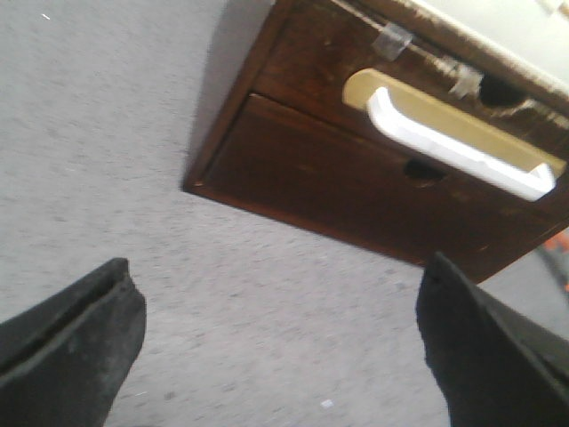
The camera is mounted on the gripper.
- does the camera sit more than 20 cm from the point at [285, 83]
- yep
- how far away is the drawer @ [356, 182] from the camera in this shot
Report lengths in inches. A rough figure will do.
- ~14 in
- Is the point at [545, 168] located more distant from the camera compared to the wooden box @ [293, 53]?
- yep
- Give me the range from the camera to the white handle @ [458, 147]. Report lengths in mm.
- ~298 mm
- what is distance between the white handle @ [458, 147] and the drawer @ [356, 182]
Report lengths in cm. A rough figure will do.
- ~9 cm
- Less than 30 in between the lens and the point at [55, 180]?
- yep
